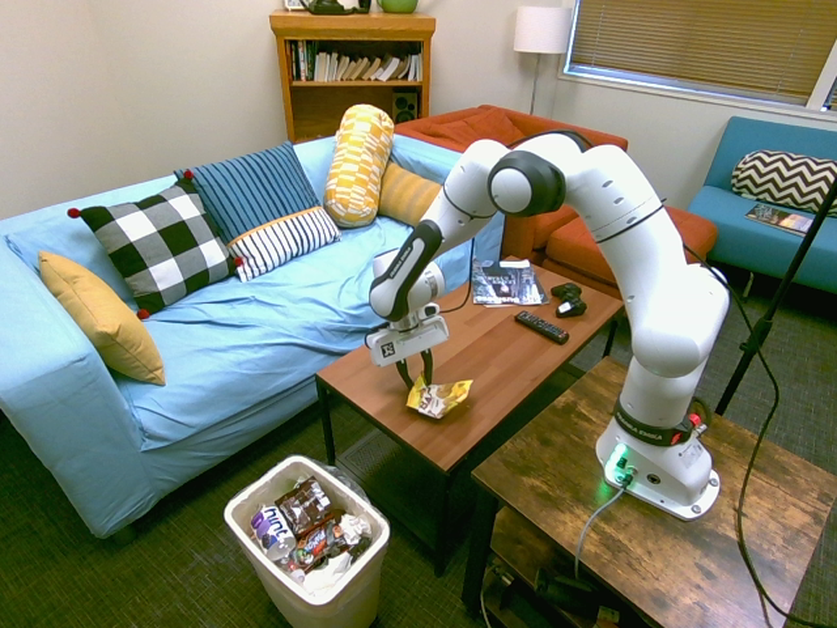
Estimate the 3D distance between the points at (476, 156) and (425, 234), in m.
0.168
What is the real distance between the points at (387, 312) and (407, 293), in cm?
6.2
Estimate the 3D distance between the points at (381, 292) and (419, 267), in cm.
11.1
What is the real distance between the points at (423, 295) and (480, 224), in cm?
21.0
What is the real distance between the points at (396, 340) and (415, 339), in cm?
4.7
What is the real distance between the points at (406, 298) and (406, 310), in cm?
2.9
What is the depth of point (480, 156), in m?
0.877
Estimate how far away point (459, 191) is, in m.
0.917
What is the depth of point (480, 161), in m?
0.877
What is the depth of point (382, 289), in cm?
105.3
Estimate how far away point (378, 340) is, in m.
1.198
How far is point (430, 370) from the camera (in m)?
1.278
